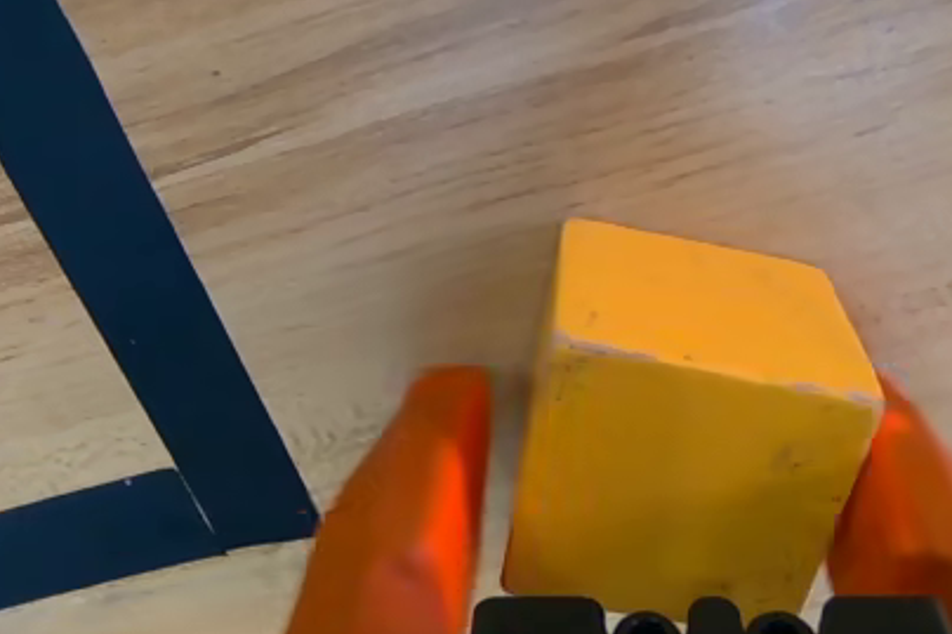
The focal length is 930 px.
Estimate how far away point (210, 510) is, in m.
0.163
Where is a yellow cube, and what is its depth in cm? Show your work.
Pixel: (705, 408)
Opposite edges: (530, 402), (859, 464)
Size in pixels = √((859 - 530)² + (464 - 402)²) = 335 px
True size ≈ 4.1 cm
Distance = focal length × true size / size in pixels = 930 × 4.1 / 335 = 11.4 cm
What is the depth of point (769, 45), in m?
0.127
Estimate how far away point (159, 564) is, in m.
0.169
